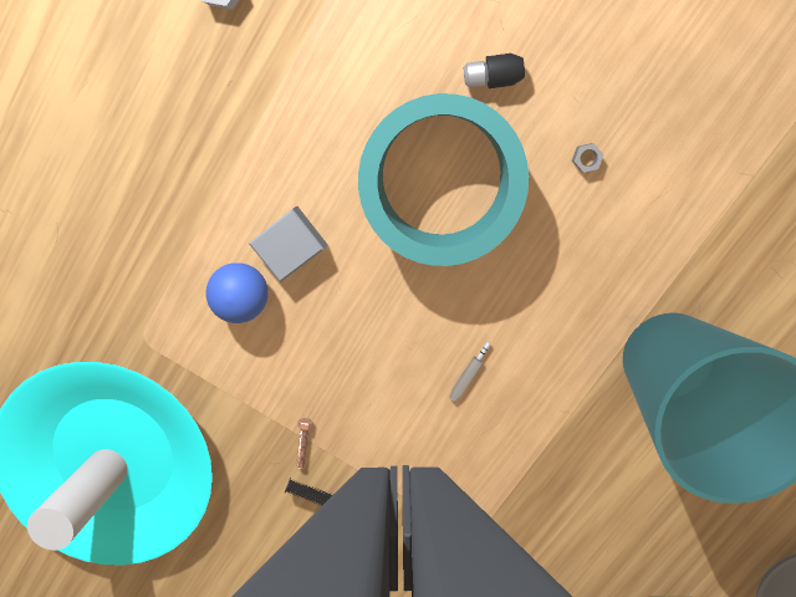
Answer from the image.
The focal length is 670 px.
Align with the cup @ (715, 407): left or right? right
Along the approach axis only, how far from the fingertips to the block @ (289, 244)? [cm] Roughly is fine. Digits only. 33
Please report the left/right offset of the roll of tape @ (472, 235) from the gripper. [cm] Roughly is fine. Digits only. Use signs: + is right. 5
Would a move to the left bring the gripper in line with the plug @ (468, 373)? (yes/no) No
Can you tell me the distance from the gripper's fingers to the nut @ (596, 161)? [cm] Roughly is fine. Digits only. 36
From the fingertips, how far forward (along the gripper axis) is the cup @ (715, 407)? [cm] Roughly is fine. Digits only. 31
